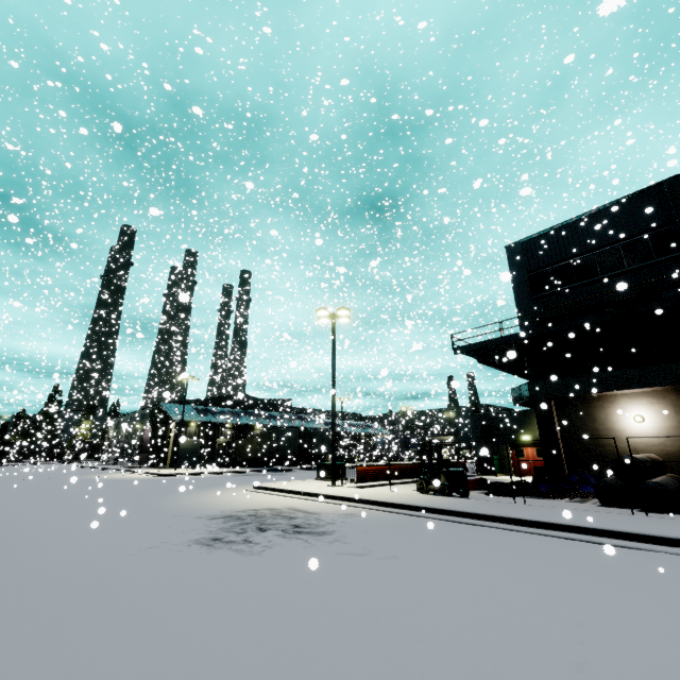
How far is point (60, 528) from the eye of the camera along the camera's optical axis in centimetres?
960

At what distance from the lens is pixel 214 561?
6559mm

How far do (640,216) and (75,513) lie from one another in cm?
2891

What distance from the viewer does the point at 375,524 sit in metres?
9.91

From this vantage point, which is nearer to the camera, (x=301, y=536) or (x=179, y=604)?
(x=179, y=604)

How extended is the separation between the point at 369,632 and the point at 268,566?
2.95 metres

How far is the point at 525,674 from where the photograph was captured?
3.18 m

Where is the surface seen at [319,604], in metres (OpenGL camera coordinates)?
(-0.29, -3.63, -4.68)

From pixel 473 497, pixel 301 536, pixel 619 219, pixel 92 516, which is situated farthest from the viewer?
pixel 619 219

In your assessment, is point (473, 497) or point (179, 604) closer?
point (179, 604)

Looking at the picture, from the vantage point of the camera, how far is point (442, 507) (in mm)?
10945

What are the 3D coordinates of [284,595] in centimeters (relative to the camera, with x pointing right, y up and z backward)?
(-82, -375, -499)

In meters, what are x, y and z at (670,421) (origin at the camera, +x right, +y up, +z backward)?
(15.19, -3.73, -15.60)

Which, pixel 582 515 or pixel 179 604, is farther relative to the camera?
pixel 582 515

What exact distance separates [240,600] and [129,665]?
169 cm

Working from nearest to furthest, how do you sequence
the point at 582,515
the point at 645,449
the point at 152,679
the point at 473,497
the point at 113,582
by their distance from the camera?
1. the point at 152,679
2. the point at 113,582
3. the point at 582,515
4. the point at 473,497
5. the point at 645,449

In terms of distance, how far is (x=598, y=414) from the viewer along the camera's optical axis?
1758 centimetres

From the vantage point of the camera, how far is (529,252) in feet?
72.0

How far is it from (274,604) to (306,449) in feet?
124

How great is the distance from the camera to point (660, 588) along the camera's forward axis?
518 cm

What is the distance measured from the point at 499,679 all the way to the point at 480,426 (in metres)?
29.0

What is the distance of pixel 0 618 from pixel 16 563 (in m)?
2.98

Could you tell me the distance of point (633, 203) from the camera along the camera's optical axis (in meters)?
18.4
